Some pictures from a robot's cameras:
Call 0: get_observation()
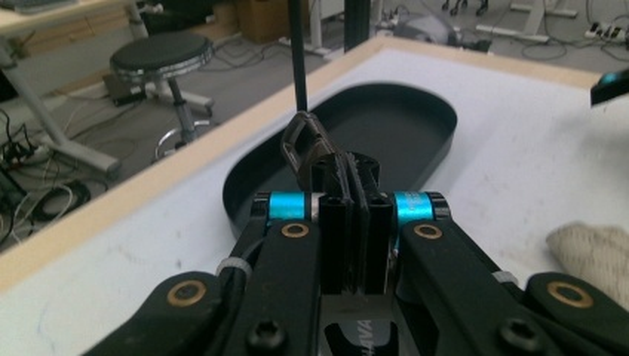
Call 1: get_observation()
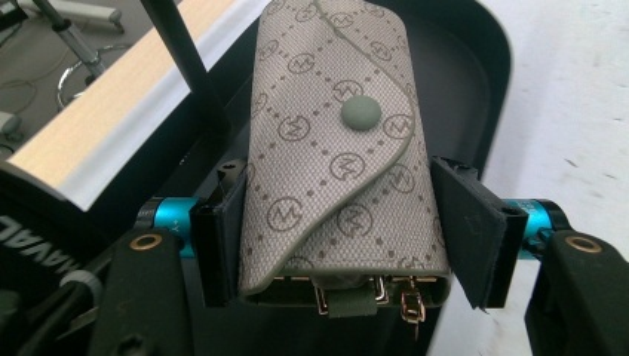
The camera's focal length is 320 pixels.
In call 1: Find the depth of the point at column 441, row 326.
around 0.137 m
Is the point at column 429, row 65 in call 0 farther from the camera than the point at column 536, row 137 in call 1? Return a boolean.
true
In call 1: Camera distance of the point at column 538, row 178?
around 0.168 m
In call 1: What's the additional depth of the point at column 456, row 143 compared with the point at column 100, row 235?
around 0.057 m
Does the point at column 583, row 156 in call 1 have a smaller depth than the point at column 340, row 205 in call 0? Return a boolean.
false
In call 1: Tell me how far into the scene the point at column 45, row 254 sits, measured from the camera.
around 0.107 m
